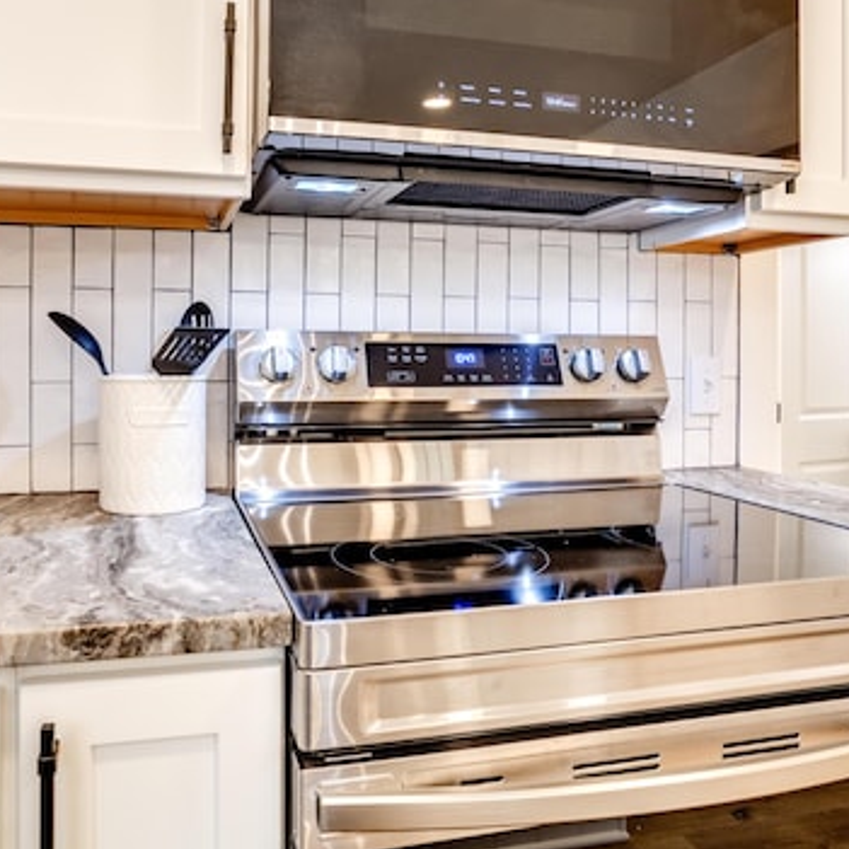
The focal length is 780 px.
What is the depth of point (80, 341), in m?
1.232
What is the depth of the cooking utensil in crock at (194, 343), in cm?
118.8
